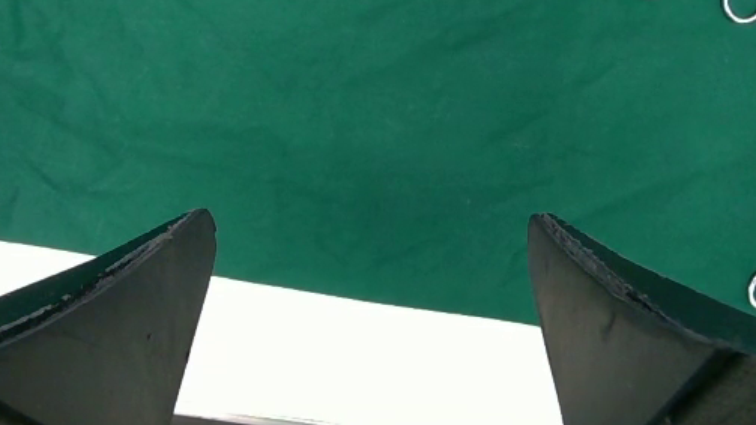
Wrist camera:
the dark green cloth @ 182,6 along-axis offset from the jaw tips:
17.9 cm
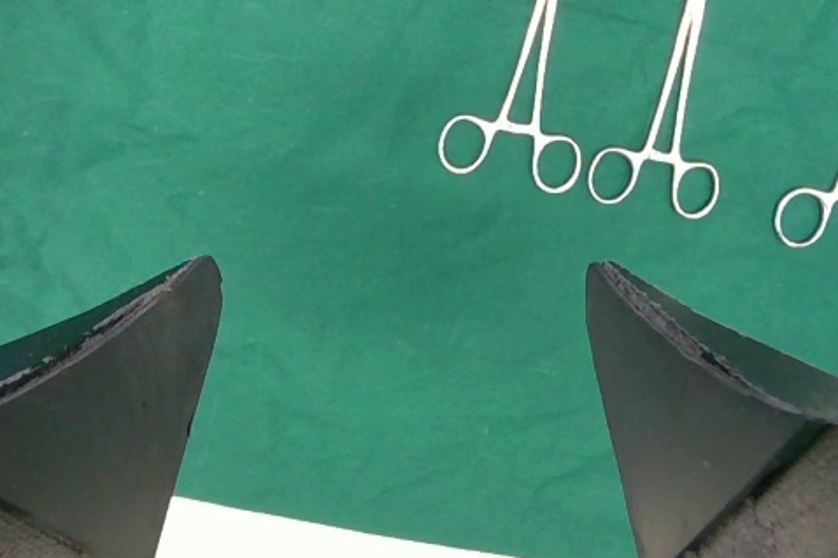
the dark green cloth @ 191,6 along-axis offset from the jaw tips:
18.6 cm
